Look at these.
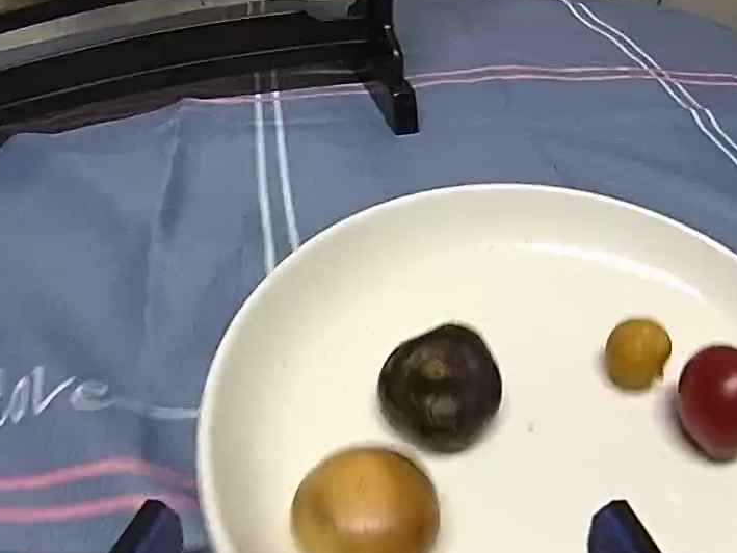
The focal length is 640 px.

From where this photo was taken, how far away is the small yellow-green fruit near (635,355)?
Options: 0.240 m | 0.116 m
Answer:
0.240 m
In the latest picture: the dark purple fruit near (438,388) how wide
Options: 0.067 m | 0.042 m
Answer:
0.042 m
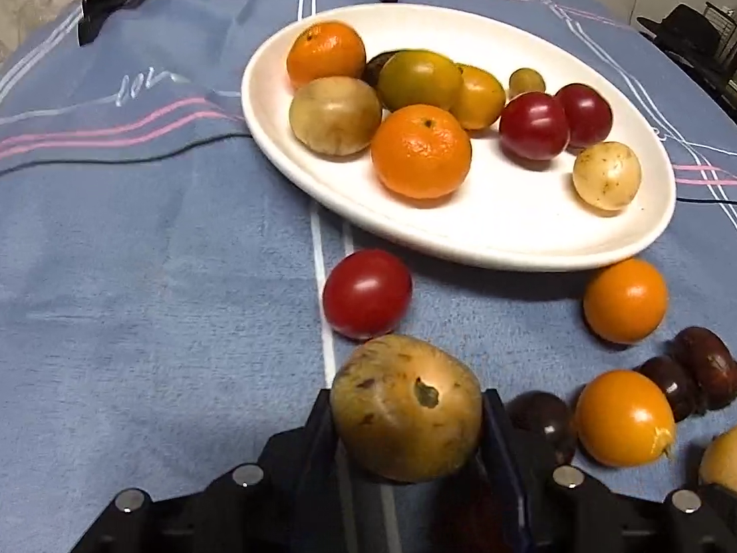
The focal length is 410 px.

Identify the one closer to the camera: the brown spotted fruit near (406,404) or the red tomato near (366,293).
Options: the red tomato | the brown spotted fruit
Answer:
the brown spotted fruit
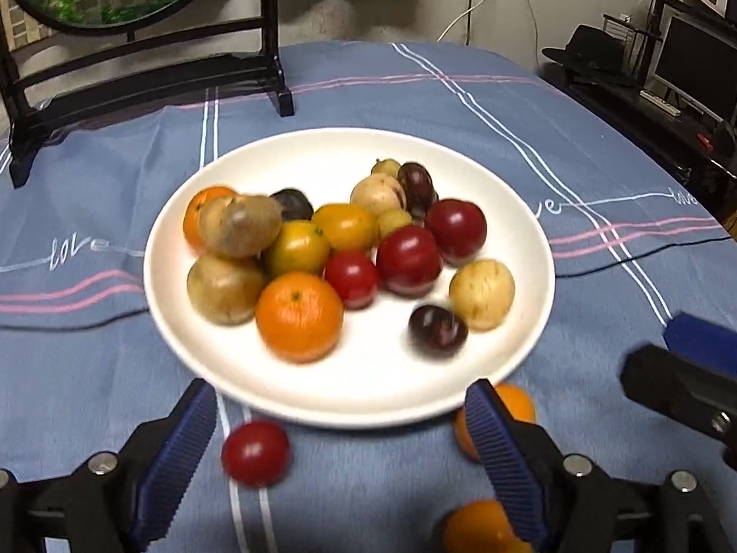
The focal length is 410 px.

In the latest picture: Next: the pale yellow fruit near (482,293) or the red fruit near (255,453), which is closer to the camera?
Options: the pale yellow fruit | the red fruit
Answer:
the red fruit
